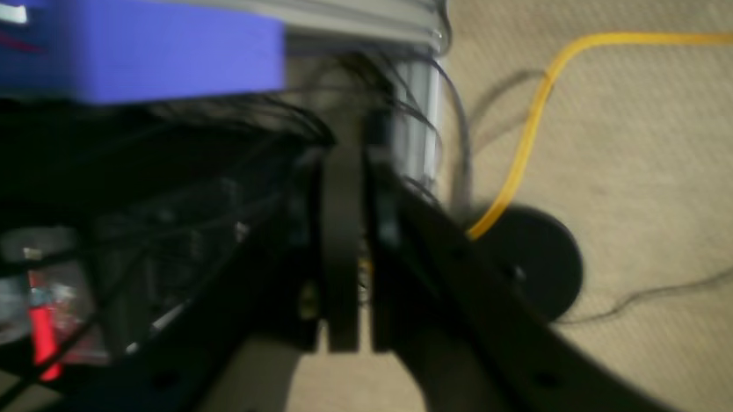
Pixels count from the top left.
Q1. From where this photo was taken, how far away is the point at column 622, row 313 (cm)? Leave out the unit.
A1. 74.8

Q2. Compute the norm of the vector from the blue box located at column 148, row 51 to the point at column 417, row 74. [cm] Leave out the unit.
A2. 57.8

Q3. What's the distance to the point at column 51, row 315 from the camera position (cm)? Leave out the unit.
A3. 47.9

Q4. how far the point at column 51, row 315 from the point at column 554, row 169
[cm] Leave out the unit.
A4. 66.6

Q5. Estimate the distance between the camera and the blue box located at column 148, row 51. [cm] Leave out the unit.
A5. 19.3

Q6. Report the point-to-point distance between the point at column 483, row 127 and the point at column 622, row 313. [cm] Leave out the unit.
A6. 35.8

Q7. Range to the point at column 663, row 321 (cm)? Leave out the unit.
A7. 73.2

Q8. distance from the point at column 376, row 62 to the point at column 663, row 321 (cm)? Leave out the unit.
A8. 59.0

